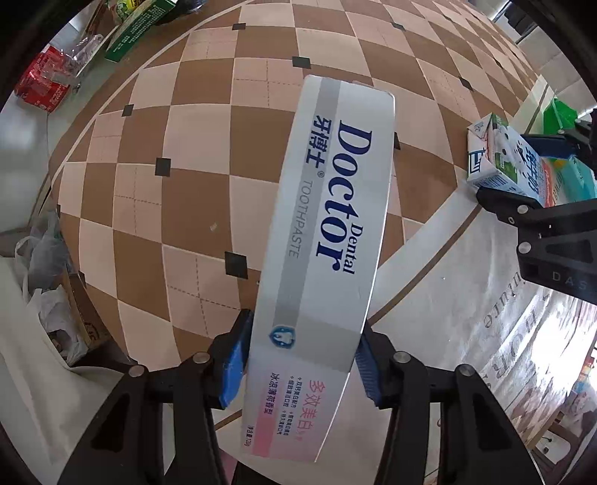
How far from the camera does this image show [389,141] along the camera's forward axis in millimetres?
92

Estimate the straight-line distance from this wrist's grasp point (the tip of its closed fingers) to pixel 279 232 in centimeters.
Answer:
5.8

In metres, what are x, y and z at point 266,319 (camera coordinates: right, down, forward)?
(-0.013, 0.029, 0.092)

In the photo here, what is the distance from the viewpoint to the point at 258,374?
0.093 metres

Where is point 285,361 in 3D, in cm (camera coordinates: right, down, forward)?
(-0.6, 4.8, 9.3)

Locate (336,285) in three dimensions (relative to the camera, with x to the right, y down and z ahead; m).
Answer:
(0.016, 0.014, 0.093)

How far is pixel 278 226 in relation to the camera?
0.092m

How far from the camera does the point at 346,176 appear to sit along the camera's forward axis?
0.301 ft

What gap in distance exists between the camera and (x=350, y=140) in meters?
0.092

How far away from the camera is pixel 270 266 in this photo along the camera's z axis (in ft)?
0.302

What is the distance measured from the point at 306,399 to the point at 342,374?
0.021 m

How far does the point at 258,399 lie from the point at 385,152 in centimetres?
13.0

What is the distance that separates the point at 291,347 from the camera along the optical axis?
0.093 meters

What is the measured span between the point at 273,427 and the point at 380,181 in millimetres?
131

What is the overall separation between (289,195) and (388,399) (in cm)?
8.6

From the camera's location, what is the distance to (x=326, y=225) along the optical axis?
92 mm

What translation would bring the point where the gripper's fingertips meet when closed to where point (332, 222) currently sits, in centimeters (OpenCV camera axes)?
(1.4, -4.6, -3.8)

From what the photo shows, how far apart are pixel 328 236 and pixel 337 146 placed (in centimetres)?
4.0

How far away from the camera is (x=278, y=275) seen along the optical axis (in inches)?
3.63

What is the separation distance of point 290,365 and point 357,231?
6.5 cm
